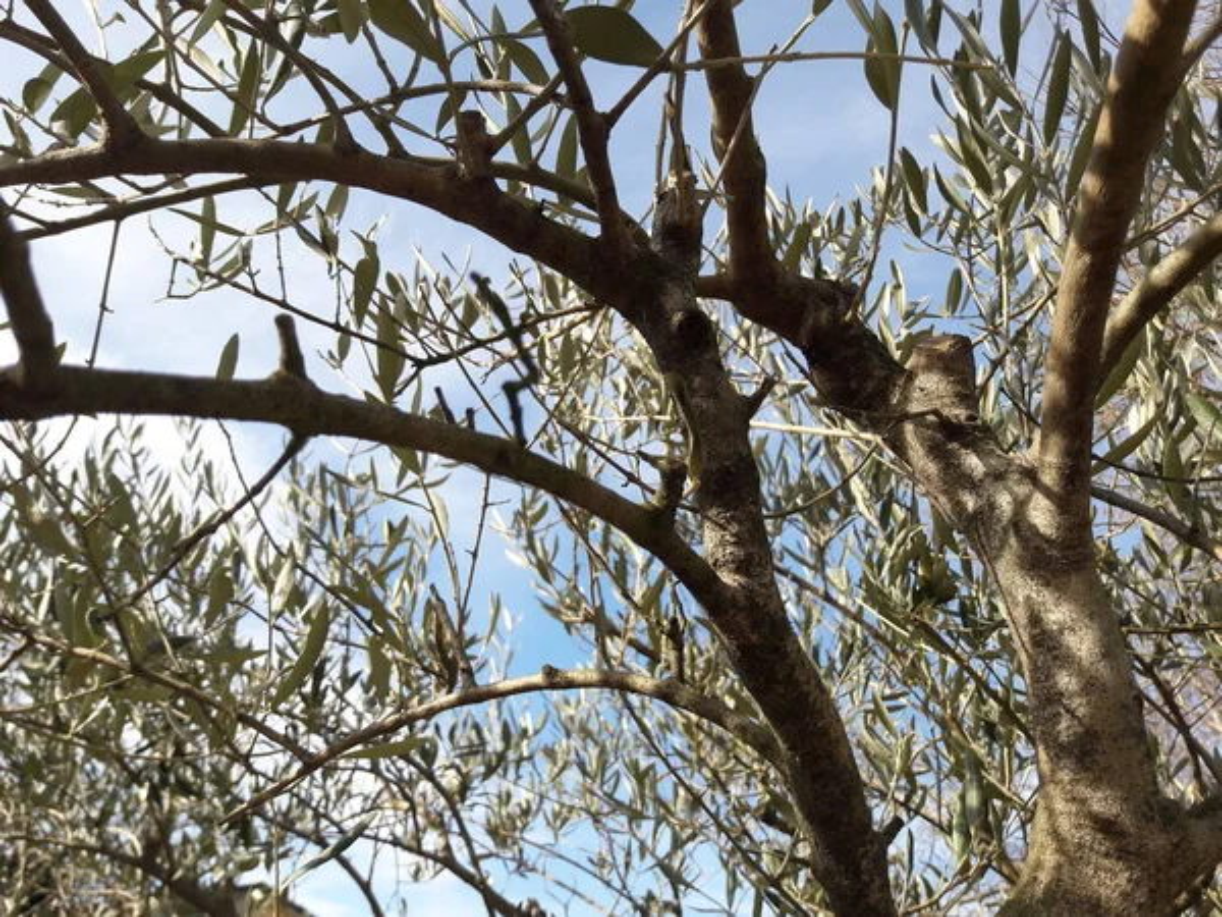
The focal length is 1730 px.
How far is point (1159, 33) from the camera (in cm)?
93.1
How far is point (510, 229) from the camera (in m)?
1.11
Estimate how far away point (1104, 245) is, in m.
1.01
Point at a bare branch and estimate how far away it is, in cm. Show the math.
Location: (526, 687)
Endpoints: (225, 818), (766, 728)
Size in pixels = sqrt((766 - 225)^2 + (818 - 728)^2) = 548 px
True size: about 36.0 cm
Depth = focal length * true size / size in pixels = 1730 * 36.0 / 548 = 113.6 cm
